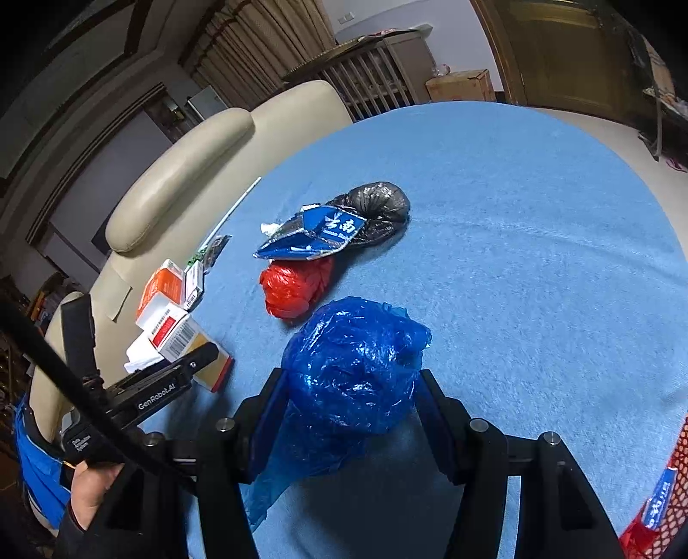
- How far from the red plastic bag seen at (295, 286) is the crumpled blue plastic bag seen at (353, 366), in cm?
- 12.7 cm
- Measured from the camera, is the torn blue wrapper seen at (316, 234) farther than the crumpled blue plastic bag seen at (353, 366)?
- yes
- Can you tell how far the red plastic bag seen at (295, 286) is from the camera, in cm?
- 21.7 cm
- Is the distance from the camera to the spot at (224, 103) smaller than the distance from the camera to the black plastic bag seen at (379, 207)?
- no
